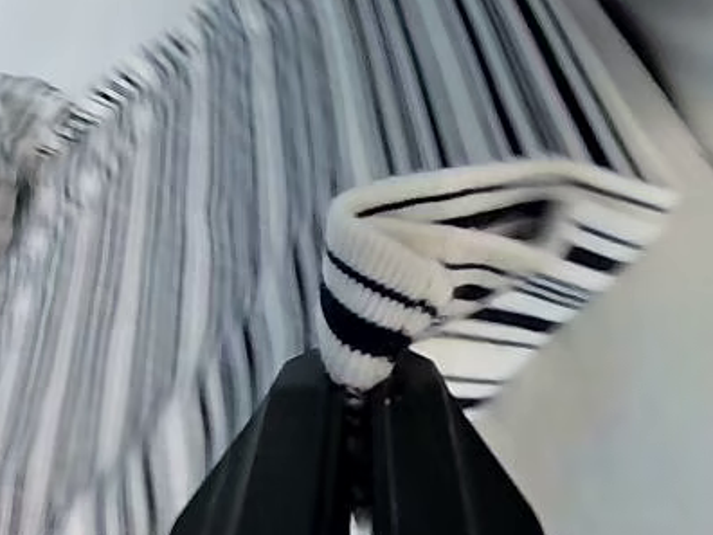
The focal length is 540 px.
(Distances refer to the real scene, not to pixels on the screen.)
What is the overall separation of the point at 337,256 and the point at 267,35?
258mm

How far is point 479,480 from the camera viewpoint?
0.060 metres

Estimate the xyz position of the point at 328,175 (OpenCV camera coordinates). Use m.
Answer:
(-0.011, -0.035, 0.218)

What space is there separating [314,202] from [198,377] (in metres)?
0.079

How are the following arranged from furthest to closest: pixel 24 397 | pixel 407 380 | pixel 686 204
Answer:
1. pixel 24 397
2. pixel 686 204
3. pixel 407 380

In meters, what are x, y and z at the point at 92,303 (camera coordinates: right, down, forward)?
(-0.128, 0.018, 0.270)

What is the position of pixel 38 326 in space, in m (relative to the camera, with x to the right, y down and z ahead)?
(-0.163, 0.031, 0.284)

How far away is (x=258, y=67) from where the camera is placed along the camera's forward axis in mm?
290

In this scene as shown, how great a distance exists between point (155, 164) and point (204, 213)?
6.7 centimetres

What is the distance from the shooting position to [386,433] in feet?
0.214

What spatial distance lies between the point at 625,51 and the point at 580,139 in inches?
1.34

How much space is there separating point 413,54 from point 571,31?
6.3 cm

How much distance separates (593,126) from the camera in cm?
16.1

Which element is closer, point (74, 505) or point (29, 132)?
point (74, 505)

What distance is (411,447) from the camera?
6.3cm

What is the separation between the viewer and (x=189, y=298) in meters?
0.230

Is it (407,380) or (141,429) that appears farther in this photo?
(141,429)

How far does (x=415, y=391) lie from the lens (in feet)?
0.231

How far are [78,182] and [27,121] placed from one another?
0.123 meters

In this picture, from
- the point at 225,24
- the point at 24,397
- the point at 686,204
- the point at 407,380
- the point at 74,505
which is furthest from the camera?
the point at 225,24

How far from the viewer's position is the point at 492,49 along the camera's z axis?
20.1cm

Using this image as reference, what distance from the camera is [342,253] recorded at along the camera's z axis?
0.244ft

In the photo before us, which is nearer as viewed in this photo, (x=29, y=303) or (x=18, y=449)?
(x=18, y=449)
